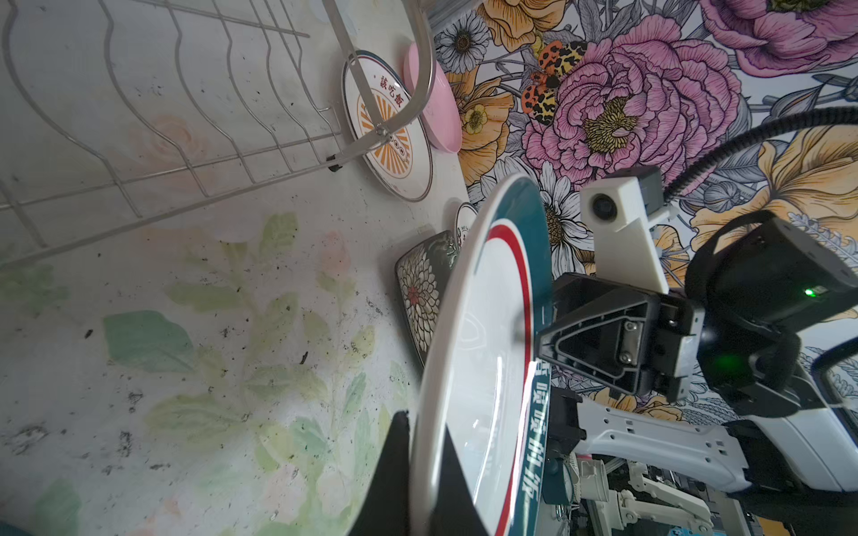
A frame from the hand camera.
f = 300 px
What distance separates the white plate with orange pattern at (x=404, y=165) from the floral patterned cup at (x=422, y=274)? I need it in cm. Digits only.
16
